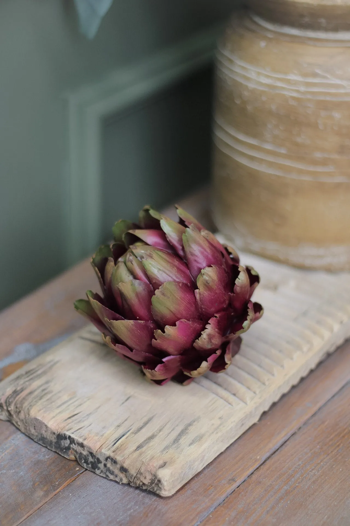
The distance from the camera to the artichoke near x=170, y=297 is 46.2 cm.
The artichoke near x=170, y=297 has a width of 9.0 cm.
